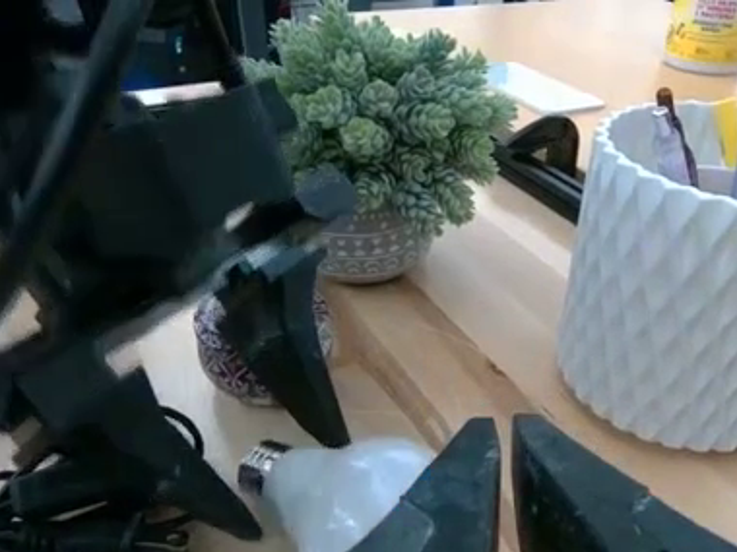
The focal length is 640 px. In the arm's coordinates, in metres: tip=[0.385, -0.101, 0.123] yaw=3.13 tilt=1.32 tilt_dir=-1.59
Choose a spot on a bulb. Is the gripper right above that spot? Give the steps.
Bulb: at (359, 483)
Where the gripper would land: below the picture
Error right in the picture ≈ -0.037 m
Error up in the picture ≈ 0.062 m
Picture right, in the arm's axes = (cos(yaw), sin(yaw)) = (cos(3.13), sin(3.13)) = (-1.000, 0.012)
Picture up, in the arm's axes = (-sin(yaw), cos(yaw)) = (-0.012, -1.000)
Move = error right * picture right + error up * picture up = -0.037 * (-1.000, 0.012) + 0.062 * (-0.012, -1.000) = (0.036, -0.062) m
New position = tip + move = (0.385, -0.101) + (0.036, -0.062) = (0.421, -0.163) m
Distance to move = sqrt(0.036^2 + (-0.062)^2) = 0.072 m
Lined up (within 0.02 m)? 0.072 >= 0.02, so no
